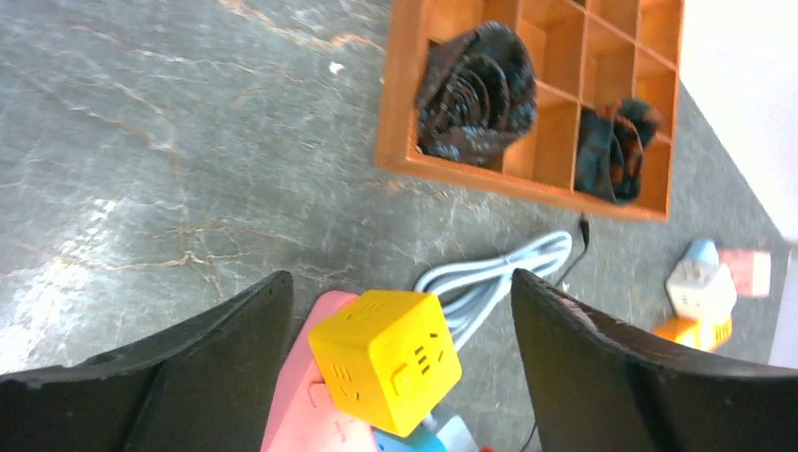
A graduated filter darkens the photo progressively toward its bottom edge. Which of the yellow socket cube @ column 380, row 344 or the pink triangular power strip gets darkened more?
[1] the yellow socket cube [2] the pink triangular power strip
2
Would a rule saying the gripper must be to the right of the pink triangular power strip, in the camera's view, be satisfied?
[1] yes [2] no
1
